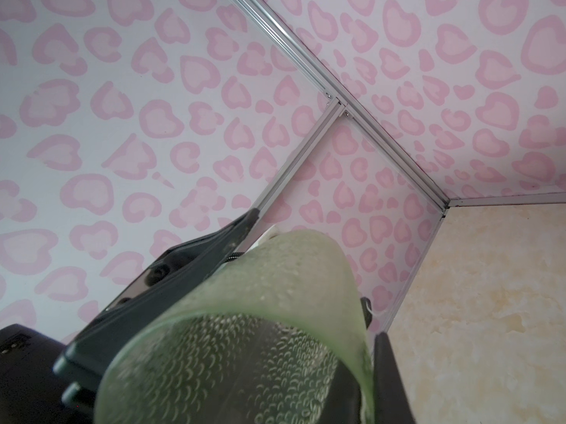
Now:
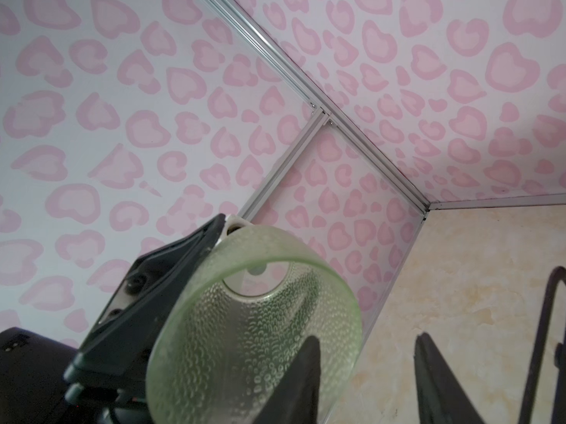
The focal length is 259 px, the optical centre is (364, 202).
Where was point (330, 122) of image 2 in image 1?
[345, 113]
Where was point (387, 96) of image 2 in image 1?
[407, 84]
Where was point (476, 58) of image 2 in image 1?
[511, 36]
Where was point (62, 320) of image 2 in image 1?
[76, 311]
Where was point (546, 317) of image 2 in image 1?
out of view
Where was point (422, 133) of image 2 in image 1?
[444, 124]
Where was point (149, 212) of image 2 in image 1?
[162, 204]
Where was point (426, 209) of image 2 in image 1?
[445, 206]
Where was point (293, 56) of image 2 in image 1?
[308, 44]
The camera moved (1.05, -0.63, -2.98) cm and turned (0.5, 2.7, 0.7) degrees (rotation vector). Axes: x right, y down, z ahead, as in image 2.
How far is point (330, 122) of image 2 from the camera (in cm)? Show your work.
Same point in image 1: (345, 113)
Lens distortion: small
Without the rotation = (345, 113) rotated by (-0.5, -2.7, -0.7) degrees = (332, 115)
Parallax in y = 115 - 122 = -7 px, too small to triangulate
Estimated depth ~ 68.4 cm
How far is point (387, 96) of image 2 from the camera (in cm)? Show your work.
Same point in image 1: (407, 84)
Lens distortion: small, but non-square pixels can throw off triangulation
Estimated depth ~ 55.0 cm
